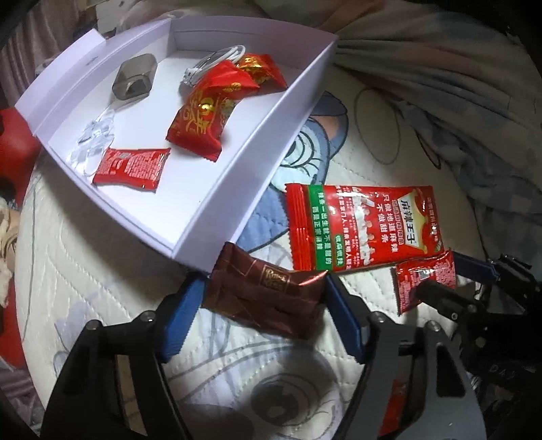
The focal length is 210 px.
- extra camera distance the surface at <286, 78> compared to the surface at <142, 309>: 74 mm.
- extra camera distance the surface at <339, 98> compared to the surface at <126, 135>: 25 mm.
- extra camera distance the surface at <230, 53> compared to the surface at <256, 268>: 24 mm.
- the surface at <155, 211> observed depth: 124 mm.
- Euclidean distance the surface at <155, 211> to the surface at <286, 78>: 174 mm.
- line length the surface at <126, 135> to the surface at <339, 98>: 208 mm.
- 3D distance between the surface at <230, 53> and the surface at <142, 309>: 199 mm.
